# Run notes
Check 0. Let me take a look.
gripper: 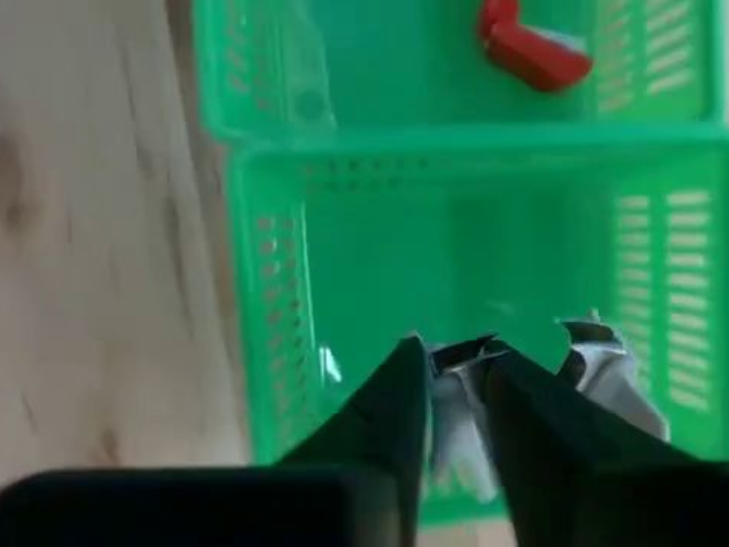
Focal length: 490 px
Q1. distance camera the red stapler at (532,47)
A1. 172 millimeters

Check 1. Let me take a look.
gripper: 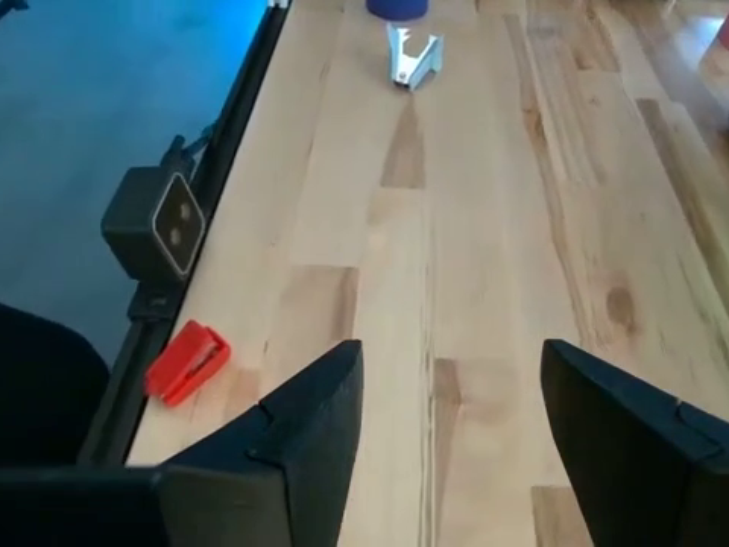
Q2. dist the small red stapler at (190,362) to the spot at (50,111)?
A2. 1955 millimeters

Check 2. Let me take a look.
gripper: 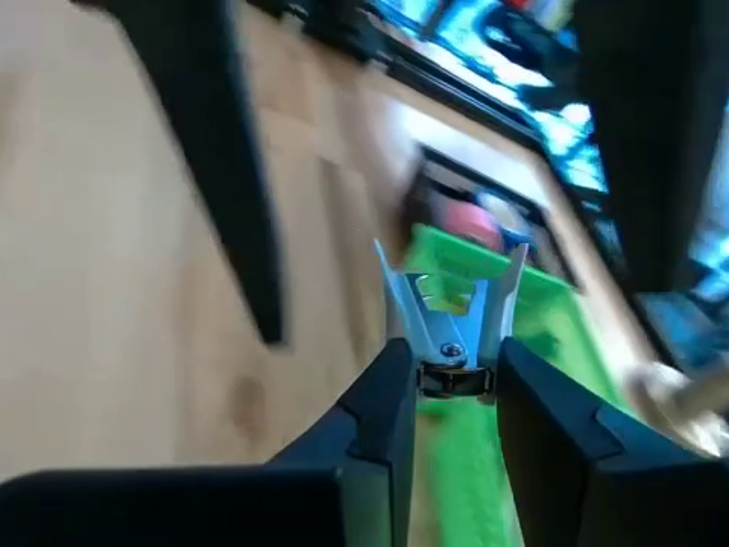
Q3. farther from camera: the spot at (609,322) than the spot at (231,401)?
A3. yes

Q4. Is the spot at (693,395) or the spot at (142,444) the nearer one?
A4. the spot at (142,444)

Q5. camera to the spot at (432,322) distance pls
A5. 113 millimeters

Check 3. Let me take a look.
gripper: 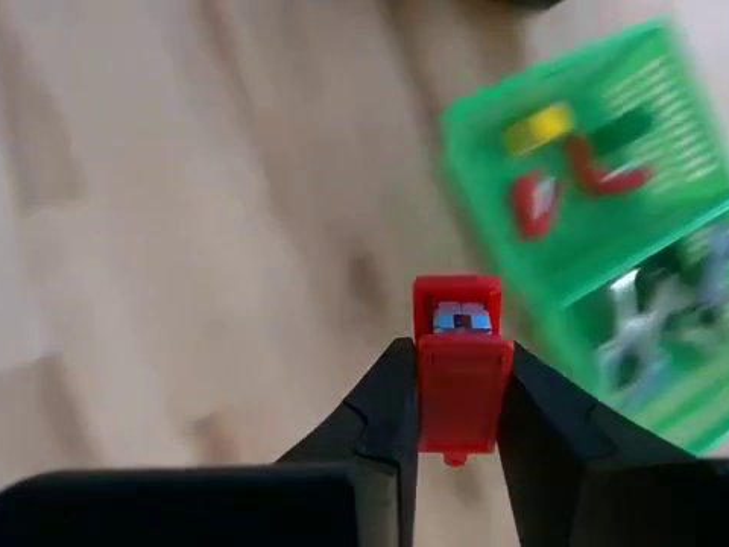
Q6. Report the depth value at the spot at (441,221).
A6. 287 millimeters

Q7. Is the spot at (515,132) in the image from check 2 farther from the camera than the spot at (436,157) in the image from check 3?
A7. yes

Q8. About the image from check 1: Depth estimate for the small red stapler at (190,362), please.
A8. 241 millimeters

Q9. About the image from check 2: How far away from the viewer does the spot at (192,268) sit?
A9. 276 millimeters

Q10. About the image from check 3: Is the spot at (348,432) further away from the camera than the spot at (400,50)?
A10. no

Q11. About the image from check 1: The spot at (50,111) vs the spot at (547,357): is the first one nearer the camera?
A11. no

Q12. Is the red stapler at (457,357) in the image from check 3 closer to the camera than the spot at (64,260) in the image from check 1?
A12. yes

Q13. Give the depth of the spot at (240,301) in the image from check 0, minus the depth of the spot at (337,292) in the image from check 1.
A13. -151 millimeters

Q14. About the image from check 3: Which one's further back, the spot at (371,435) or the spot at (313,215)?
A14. the spot at (313,215)

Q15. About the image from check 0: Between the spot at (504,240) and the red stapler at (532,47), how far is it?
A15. 72 millimeters

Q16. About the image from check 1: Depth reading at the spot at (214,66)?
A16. 1972 millimeters

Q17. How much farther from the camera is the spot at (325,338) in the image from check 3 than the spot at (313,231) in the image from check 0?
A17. 84 millimeters

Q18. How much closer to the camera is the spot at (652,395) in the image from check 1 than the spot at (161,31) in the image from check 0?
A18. 112 millimeters

